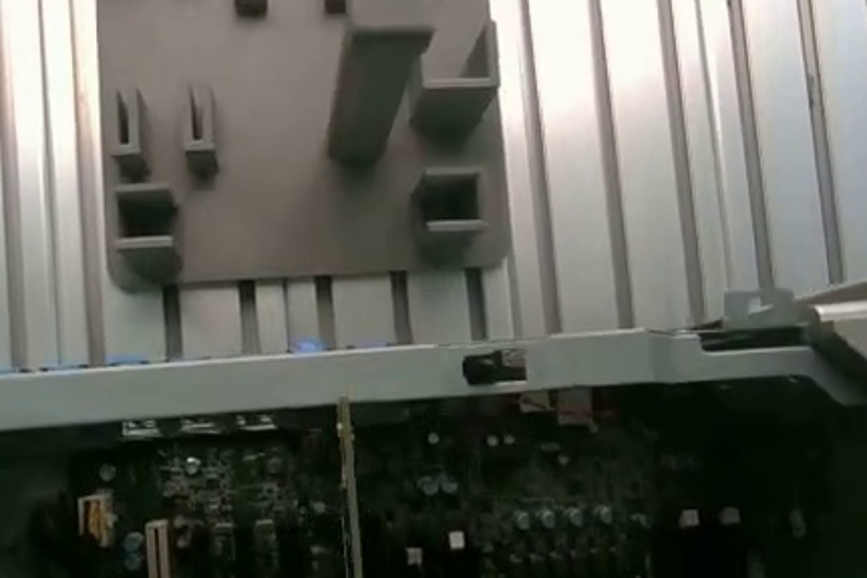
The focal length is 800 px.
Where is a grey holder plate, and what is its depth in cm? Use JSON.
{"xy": [226, 184], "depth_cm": 41.4}
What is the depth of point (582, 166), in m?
0.43
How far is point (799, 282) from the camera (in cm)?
42.6
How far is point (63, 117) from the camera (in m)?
0.42
